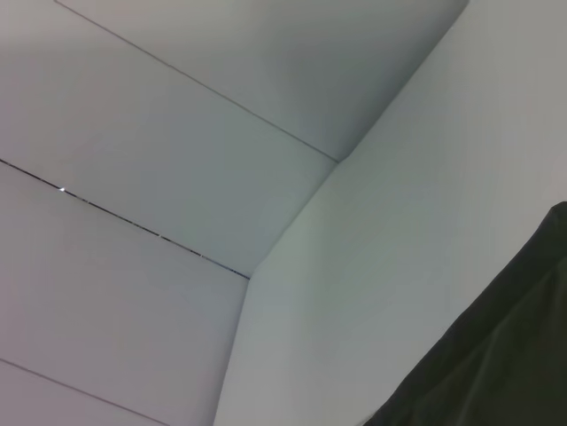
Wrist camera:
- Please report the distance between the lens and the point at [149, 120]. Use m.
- 1.040m
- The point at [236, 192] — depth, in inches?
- 44.9in
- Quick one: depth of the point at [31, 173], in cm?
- 112.8cm
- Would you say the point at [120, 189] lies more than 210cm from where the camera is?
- No
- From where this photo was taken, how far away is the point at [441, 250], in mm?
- 560mm
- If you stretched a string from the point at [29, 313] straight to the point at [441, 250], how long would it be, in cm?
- 77.3cm
